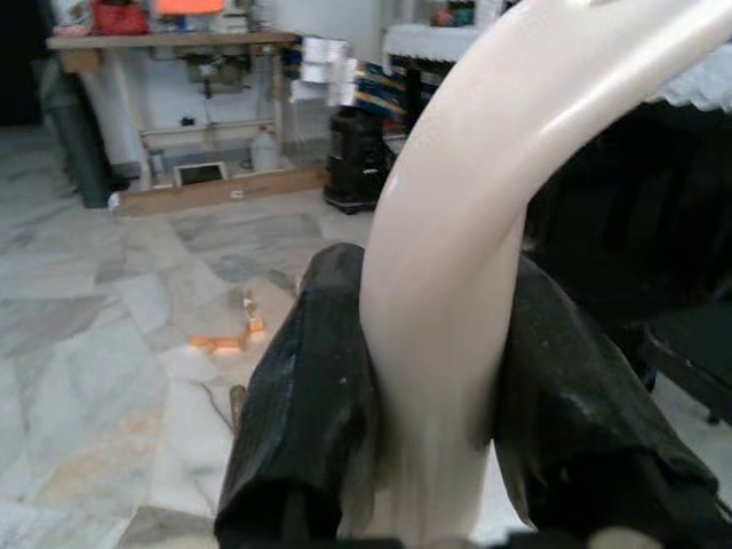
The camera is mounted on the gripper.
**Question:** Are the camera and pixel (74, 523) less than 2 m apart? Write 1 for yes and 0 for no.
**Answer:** 1

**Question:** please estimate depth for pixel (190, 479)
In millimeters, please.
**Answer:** 912 mm.

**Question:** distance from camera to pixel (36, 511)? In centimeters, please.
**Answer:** 86.3 cm.

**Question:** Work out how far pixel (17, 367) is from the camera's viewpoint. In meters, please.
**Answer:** 1.186 m.

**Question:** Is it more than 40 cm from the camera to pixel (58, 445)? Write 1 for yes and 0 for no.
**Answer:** 1

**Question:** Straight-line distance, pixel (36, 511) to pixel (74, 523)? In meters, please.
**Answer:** 0.087 m.

